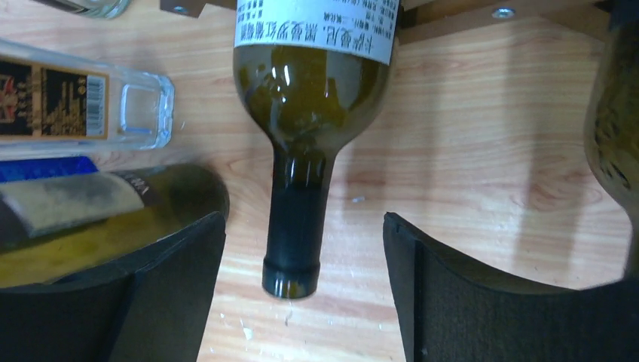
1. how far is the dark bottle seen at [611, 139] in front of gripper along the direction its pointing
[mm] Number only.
7
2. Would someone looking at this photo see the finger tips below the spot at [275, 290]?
no
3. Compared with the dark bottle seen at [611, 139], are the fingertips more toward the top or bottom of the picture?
bottom
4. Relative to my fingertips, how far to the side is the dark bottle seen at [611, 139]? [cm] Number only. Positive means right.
+12
